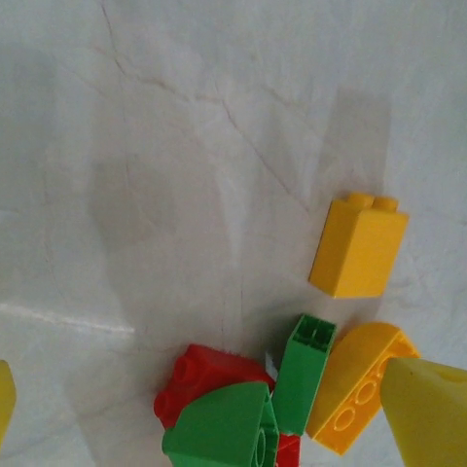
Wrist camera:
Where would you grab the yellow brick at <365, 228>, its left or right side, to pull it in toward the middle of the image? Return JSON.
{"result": "left"}
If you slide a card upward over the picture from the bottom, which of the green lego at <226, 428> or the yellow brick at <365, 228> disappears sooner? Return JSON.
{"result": "the green lego"}
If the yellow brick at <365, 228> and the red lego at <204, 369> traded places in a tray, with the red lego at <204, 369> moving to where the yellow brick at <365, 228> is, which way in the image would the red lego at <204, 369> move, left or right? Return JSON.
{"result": "right"}
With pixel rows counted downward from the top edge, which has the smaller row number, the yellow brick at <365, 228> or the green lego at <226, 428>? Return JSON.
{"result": "the yellow brick"}
